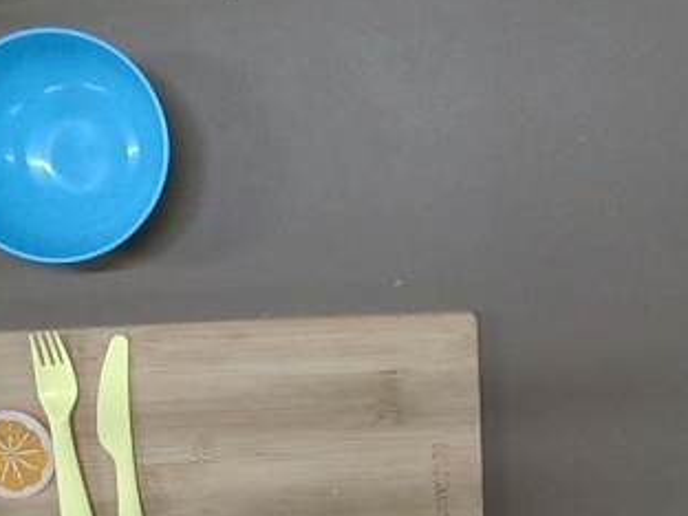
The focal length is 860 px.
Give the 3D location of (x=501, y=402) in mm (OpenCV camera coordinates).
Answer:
(104, 95, 554)

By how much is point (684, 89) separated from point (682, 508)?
0.900ft

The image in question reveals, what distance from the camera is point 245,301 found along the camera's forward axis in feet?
1.83

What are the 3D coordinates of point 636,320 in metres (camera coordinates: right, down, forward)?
(0.191, 0.041, 0.550)

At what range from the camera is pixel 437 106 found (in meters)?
0.55

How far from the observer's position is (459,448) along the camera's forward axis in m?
0.54

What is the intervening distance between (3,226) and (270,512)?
24.3 centimetres

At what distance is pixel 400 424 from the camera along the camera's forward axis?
54.4cm

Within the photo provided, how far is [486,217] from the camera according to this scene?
551 mm

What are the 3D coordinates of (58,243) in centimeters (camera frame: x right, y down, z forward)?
(-17.3, -0.8, 52.4)

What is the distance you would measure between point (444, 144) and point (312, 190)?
0.09 meters

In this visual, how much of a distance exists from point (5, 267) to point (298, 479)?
236 mm

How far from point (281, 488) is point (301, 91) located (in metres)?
0.26

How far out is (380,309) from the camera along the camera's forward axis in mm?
555

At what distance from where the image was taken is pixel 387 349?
54.2cm

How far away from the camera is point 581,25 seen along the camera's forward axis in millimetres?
544

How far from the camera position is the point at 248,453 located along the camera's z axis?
54.8 centimetres

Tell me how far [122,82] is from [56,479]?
0.839ft
